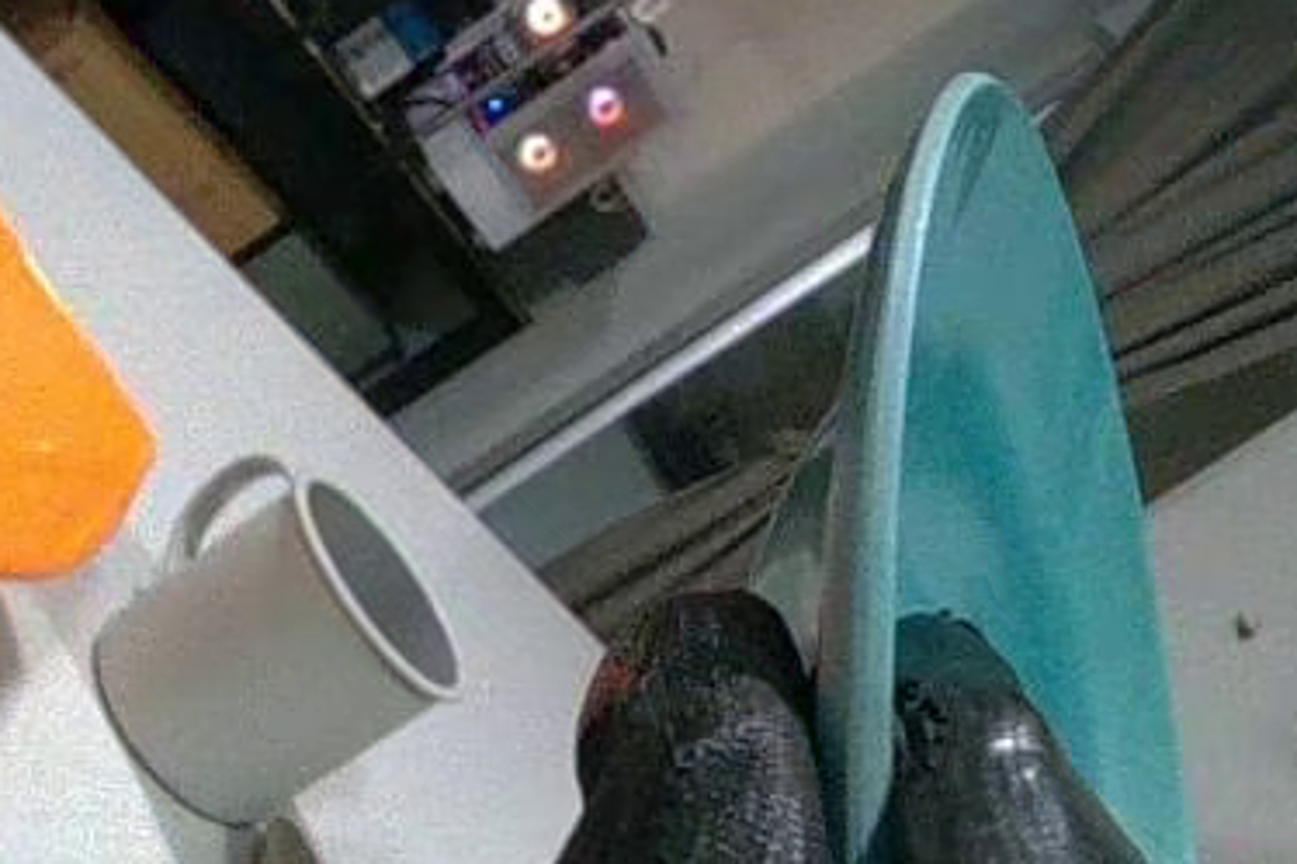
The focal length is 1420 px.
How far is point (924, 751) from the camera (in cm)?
7.3
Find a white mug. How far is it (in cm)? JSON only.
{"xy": [286, 647], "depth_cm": 38.7}
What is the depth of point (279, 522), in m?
0.404
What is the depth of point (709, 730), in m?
0.071
